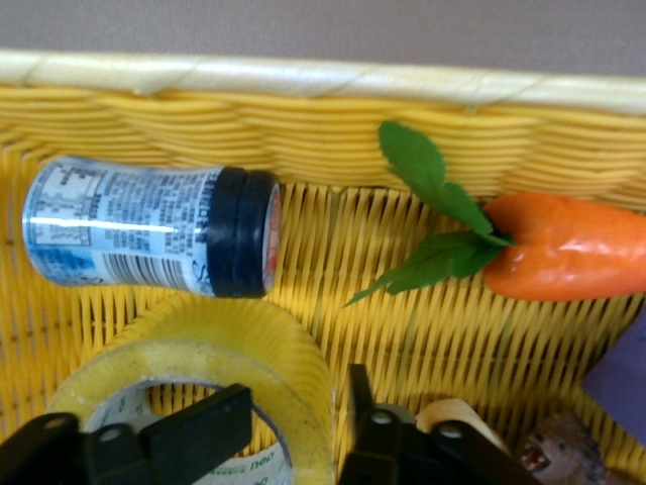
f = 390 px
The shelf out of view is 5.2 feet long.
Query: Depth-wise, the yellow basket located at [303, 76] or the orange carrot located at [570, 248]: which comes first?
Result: yellow basket
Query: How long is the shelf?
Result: 5.2 feet
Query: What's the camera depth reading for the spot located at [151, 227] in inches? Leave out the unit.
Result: 5.0
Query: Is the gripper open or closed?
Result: Open
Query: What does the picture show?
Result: A black gripper above a yellow woven basket holding a blue-labelled container, a roll of tape, an orange carrot with green leaves and a few other items.
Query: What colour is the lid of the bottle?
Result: Black or very dark blue
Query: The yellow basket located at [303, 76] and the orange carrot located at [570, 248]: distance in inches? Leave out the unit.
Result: 4.1
